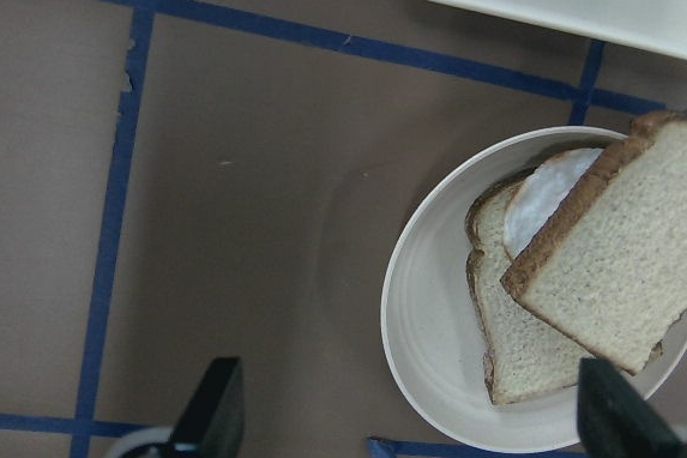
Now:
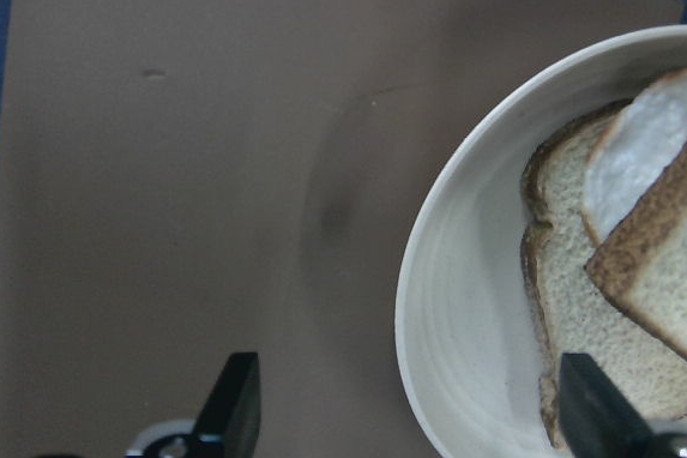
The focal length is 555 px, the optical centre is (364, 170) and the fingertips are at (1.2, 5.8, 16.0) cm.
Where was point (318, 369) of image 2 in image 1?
[329, 352]
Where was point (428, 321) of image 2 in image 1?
[404, 318]
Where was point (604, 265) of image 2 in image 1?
[511, 279]
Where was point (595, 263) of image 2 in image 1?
[506, 277]
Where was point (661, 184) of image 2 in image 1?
[545, 227]
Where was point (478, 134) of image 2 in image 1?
[435, 194]
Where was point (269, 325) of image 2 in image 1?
[295, 322]
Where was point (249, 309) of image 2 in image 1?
[282, 312]
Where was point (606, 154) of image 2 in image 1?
[516, 206]
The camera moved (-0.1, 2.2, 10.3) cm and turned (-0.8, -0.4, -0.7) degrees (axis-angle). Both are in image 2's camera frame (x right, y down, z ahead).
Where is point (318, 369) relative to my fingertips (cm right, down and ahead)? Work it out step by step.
Same point in image 1: (329, 352)
Lens distortion: small
Corrected for the turn = (329, 352) rotated by (0.8, 0.4, 0.7) degrees = (331, 343)
Shift in y = 343 - 369 = -26 px
Pixels from centre = 343 - 170 = 173 px
Depth = (focal length * move down - pixels from centre * move ahead) / shift = (555 * 2.2 - 173 * 10.3) / (-26) = (1221 - 1781.9) / (-26) = -560.9 / (-26) = 21.6 cm
Right of the camera = (x - centre x) * depth / focal length = (318 - 364) * 21.6 / 555 = -1.8 cm
Down from the camera = (y - centre y) * depth / focal length = (369 - 170) * 21.6 / 555 = 7.7 cm
From the fingertips = (right, down, depth) - fingertips = (-1.8, 7.7, 21.6) - (1.2, 5.8, 16.0) = (-3.0, 1.9, 5.6) cm
Would the fingertips close on that exact spot? no
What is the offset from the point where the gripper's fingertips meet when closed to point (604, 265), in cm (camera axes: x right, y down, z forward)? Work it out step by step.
Same point in image 1: (511, 279)
Lens distortion: small
Corrected for the turn = (511, 279) rotated by (0.8, 0.4, 0.7) degrees = (513, 273)
Shift in x = 513 - 604 = -91 px
Pixels from centre = 513 - 364 = 149 px
Depth = (focal length * move right - pixels from centre * move ahead) / shift = (555 * (-0.1) - 149 * 10.3) / (-91) = (-55.5 - 1534.7) / (-91) = -1590.2 / (-91) = 17.5 cm
Right of the camera = (x - centre x) * depth / focal length = (604 - 364) * 17.5 / 555 = 7.6 cm
Down from the camera = (y - centre y) * depth / focal length = (265 - 170) * 17.5 / 555 = 3.0 cm
From the fingertips = (right, down, depth) - fingertips = (7.6, 3.0, 17.5) - (1.2, 5.8, 16.0) = (6.4, -2.8, 1.5) cm
Would the fingertips close on that exact spot? no
